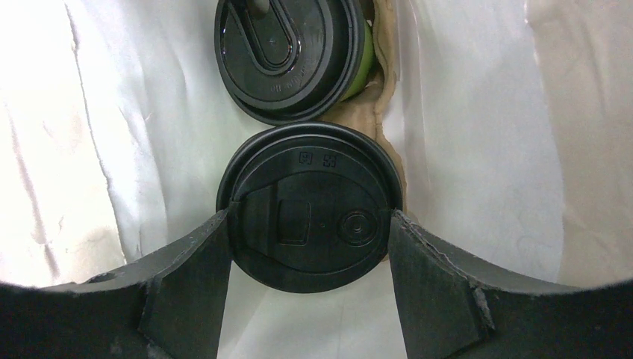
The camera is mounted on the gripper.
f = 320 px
Prompt: i need the depth for the spot at pixel (19,108)
Measure in inches. Number only.
Response: 9.4

Prompt: Which object, the spot at pixel (410,286) or the spot at pixel (301,134), has more distance to the camera?
Response: spot at pixel (301,134)

Prompt: Distance of the spot at pixel (23,185) from camera < 20 inches?
Response: Yes.

Prompt: 8.6 inches: is the spot at pixel (269,276) farther than that from the camera?
Response: No.

